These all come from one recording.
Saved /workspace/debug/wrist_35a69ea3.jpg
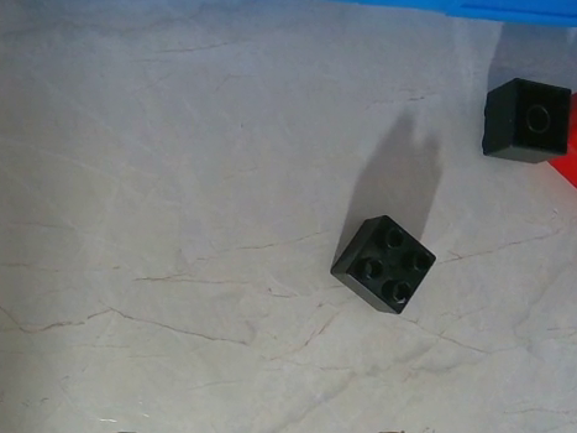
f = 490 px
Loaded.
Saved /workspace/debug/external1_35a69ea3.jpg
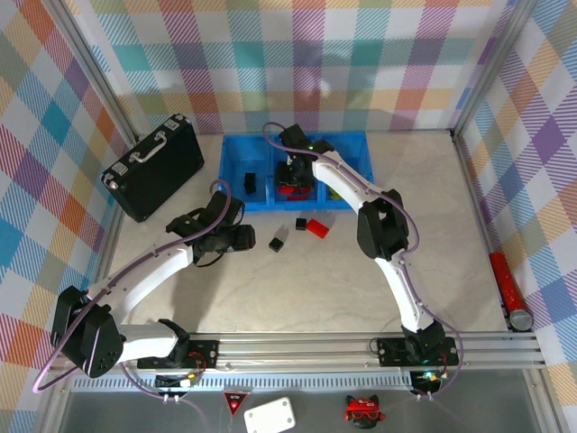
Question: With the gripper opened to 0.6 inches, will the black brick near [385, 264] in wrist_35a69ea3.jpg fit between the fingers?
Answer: no

